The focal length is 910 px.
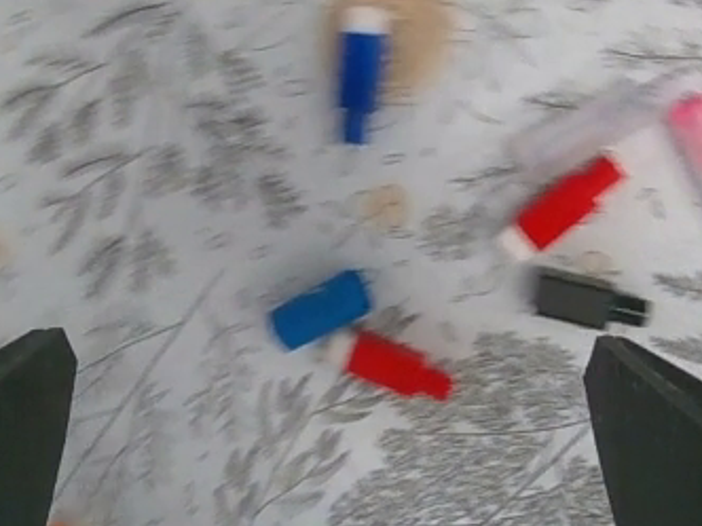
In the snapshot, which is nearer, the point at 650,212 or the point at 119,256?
the point at 650,212

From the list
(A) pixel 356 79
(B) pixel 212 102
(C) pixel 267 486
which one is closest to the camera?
(A) pixel 356 79

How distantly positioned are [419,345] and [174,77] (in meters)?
0.12

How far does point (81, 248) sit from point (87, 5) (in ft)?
0.26

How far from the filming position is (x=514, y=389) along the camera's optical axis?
0.953ft

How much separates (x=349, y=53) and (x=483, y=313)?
90mm

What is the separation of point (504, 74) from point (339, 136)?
53 mm

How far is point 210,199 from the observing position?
0.29 meters

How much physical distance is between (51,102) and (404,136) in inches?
4.60

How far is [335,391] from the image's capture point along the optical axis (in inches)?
11.86

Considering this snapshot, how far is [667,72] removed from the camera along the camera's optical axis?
260 millimetres

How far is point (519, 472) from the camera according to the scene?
296 mm

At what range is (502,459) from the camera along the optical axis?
0.973 ft

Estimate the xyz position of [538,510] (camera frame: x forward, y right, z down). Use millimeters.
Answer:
(298, 61, 80)

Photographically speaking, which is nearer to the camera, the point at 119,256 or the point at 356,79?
the point at 356,79

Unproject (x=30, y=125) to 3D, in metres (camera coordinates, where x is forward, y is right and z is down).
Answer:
(0.299, -0.106, -0.046)

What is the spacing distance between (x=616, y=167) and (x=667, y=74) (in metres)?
0.03

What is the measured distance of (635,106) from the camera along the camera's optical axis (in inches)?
10.21

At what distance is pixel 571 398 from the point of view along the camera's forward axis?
0.29 meters

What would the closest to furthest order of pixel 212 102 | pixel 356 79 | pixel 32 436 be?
pixel 32 436, pixel 356 79, pixel 212 102

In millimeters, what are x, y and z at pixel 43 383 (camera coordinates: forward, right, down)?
(135, -45, 18)

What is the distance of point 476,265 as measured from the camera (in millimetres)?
283

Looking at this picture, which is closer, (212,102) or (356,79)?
(356,79)
